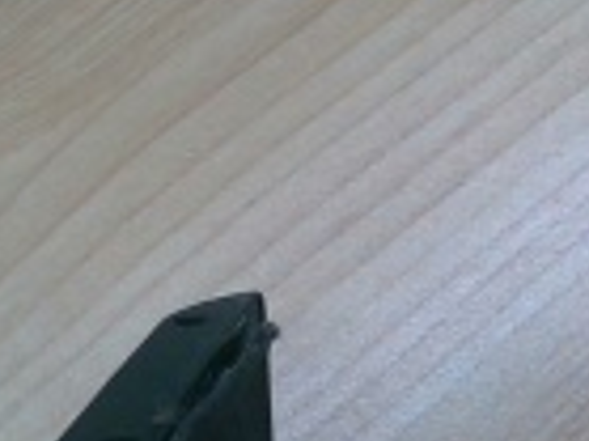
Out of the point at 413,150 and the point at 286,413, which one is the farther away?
The point at 413,150
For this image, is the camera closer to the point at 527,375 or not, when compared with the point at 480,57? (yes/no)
Yes
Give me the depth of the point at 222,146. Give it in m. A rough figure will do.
0.15 metres
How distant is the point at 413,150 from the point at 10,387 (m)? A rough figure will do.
0.07 metres
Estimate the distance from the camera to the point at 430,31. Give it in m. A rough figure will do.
0.16 metres
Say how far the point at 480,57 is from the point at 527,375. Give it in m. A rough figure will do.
0.06 metres
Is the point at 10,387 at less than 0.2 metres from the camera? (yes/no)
Yes
